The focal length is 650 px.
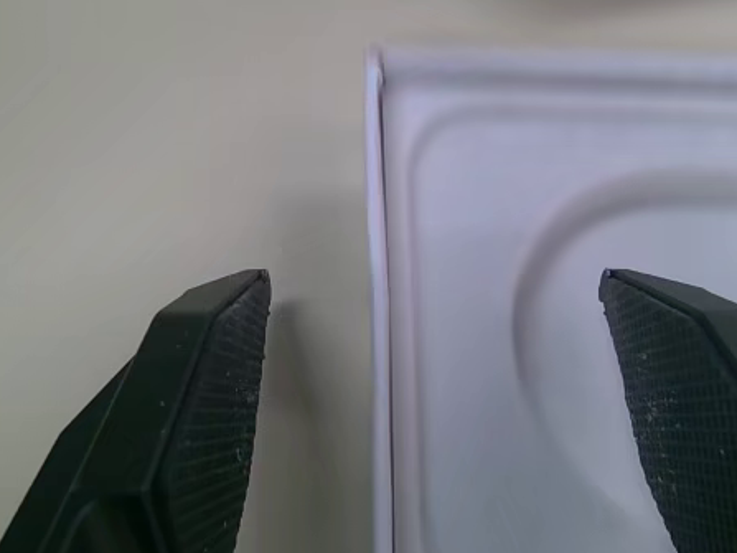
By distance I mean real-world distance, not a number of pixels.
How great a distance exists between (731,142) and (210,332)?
0.11 metres

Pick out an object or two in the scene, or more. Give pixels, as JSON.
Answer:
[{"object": "white box", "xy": [561, 330]}]

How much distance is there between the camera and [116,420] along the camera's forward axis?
0.209ft

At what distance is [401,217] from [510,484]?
0.156ft

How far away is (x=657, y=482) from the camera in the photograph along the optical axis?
0.277ft

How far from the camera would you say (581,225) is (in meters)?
0.12

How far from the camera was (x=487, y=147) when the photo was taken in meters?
0.12

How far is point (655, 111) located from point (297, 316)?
0.08 meters

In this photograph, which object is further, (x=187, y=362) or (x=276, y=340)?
(x=276, y=340)

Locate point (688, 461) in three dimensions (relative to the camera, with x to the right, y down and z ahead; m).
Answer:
(0.037, 0.022, 0.076)

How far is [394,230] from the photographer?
0.11 meters

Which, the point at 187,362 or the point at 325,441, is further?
the point at 325,441

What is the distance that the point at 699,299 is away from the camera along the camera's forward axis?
8.0cm

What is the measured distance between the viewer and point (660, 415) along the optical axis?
83 millimetres

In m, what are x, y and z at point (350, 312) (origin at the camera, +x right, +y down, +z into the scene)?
(-0.003, 0.006, 0.112)

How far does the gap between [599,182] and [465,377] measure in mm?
46

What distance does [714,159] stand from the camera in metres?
0.12
